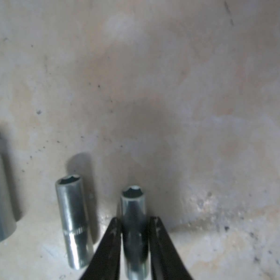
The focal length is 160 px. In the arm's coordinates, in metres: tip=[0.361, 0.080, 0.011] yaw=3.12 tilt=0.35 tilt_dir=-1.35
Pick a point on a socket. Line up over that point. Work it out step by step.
Socket: pixel (133, 206)
Where the gripper would land: (130, 226)
Gap right in the picture ≈ 0.003 m
Gap up in the picture ≈ 0.018 m
Picture right, in the arm's axes = (cos(yaw), sin(yaw)) = (cos(3.12), sin(3.12)) = (-1.000, 0.022)
Picture up, in the arm's axes = (-sin(yaw), cos(yaw)) = (-0.022, -1.000)
Move = gap right · picture right + gap up · picture up = 0.003 · (-1.000, 0.022) + 0.018 · (-0.022, -1.000) = (-0.003, -0.018) m
New position = tip + move = (0.361, 0.080) + (-0.003, -0.018) = (0.358, 0.062) m
Length of the move = √((-0.003)² + (-0.018)²) = 0.018 m
Lined up already (within 0.02 m)? 0.018 < 0.02, so yes
